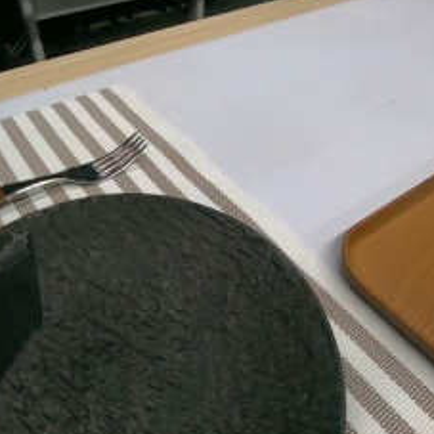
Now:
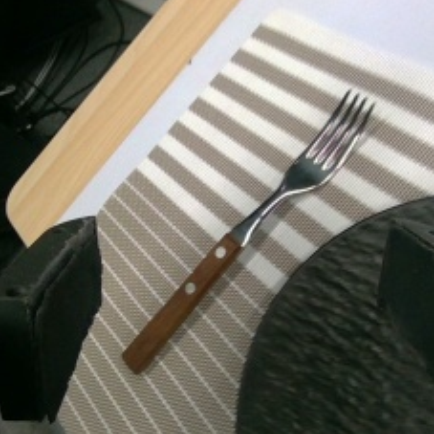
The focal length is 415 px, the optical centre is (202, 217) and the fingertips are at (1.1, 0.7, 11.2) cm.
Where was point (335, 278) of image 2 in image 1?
[46, 216]
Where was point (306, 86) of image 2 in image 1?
[115, 129]
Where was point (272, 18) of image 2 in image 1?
[116, 87]
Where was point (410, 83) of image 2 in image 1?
[179, 147]
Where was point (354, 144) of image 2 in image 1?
[126, 168]
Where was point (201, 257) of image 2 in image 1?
out of view
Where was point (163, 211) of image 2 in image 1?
out of view
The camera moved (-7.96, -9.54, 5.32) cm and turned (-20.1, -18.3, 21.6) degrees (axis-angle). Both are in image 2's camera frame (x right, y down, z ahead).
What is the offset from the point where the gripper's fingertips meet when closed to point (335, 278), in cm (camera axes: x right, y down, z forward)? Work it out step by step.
Match in image 1: (46, 216)
Lens distortion: small
Corrected for the turn = (46, 216) rotated by (20.1, 18.3, -21.6) degrees = (163, 105)
Parallax in y = 105 − 278 = -173 px
Pixels from centre = 105 − 217 = -112 px
Depth = (focal length × move down − pixels from centre × move ahead) ÷ parallax = (415 × (-9.54) − (-112) × 5.32) ÷ (-173) = (-3959.1 − (-595.84)) ÷ (-173) = -3363.26 ÷ (-173) = 19.4 cm
Right of the camera = (x − centre x) × depth ÷ focal length = (335 − 202) × 19.4 ÷ 415 = 6.2 cm
Down from the camera = (y − centre y) × depth ÷ focal length = (278 − 217) × 19.4 ÷ 415 = 2.9 cm
From the fingertips = (right, down, depth) − fingertips = (6.2, 2.9, 19.4) − (1.1, 0.7, 11.2) = (5.1, 2.2, 8.2) cm
Between the fingers? no
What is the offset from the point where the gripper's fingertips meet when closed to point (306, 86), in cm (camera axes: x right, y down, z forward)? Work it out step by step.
Match in image 1: (115, 129)
Lens distortion: small
Corrected for the turn = (115, 129) rotated by (20.1, 18.3, -21.6) degrees = (186, -16)
Parallax in x = 186 − 306 = -120 px
Pixels from centre = 186 − 202 = -16 px
Depth = (focal length × move right − pixels from centre × move ahead) ÷ parallax = (415 × (-7.96) − (-16) × 5.32) ÷ (-120) = (-3303.4 − (-85.12)) ÷ (-120) = -3218.28 ÷ (-120) = 26.8 cm
Right of the camera = (x − centre x) × depth ÷ focal length = (306 − 202) × 26.8 ÷ 415 = 6.7 cm
Down from the camera = (y − centre y) × depth ÷ focal length = (86 − 217) × 26.8 ÷ 415 = -8.5 cm
From the fingertips = (right, down, depth) − fingertips = (6.7, -8.5, 26.8) − (1.1, 0.7, 11.2) = (5.6, -9.2, 15.6) cm
Between the fingers? no
